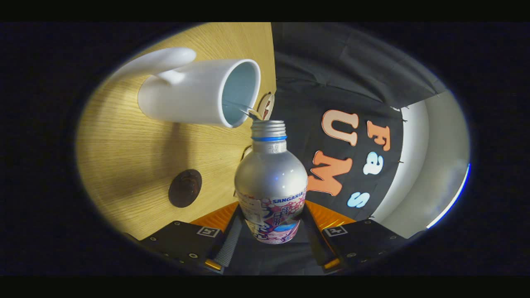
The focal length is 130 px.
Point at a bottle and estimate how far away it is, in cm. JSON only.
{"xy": [271, 182], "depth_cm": 9.7}
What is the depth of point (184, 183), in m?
0.22
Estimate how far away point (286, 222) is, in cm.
11.2
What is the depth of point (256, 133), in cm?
10.4
